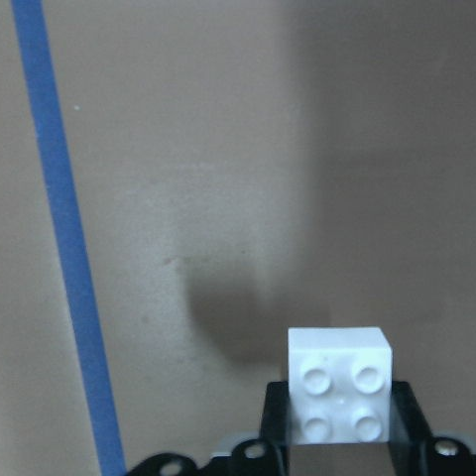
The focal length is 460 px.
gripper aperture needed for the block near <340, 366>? 1.2 in.
